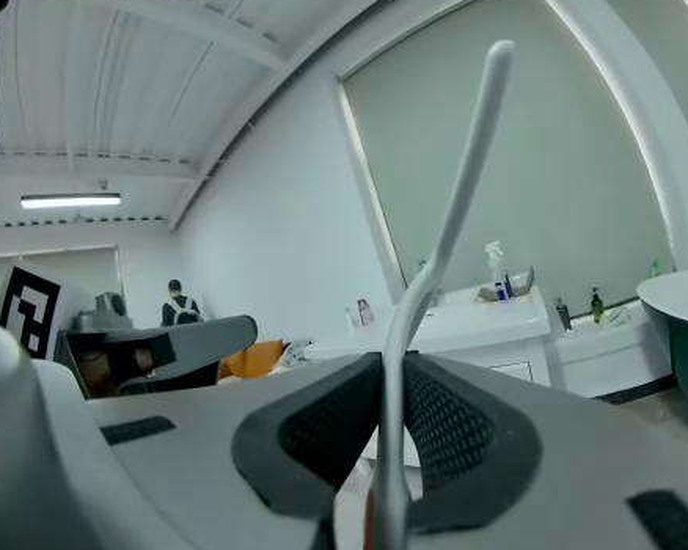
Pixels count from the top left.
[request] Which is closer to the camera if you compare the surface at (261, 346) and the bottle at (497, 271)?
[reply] the bottle at (497, 271)
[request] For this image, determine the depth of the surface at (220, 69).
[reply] 1.46 meters
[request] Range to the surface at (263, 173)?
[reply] 1.99 meters
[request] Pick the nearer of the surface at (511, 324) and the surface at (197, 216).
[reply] the surface at (511, 324)
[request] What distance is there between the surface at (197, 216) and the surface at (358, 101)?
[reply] 2.82 meters
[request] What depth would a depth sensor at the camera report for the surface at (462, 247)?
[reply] 1.23 meters
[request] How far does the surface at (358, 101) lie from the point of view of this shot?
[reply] 1.44 meters
